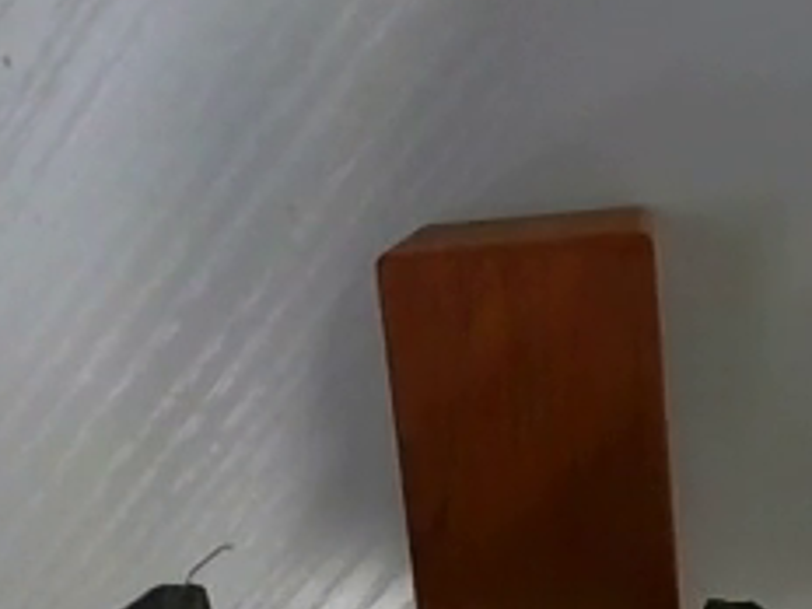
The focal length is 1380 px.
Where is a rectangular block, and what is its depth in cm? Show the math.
Position in the image: (523, 323)
Endpoints: (404, 497), (669, 479)
Size in pixels = sqrt((669 - 404)^2 + (497 - 479)^2) = 266 px
Actual size ≈ 2.9 cm
Depth = focal length * actual size / size in pixels = 1380 * 2.9 / 266 = 15.0 cm
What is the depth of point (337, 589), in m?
0.188
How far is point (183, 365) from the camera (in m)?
0.182
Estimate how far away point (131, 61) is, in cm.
17.3
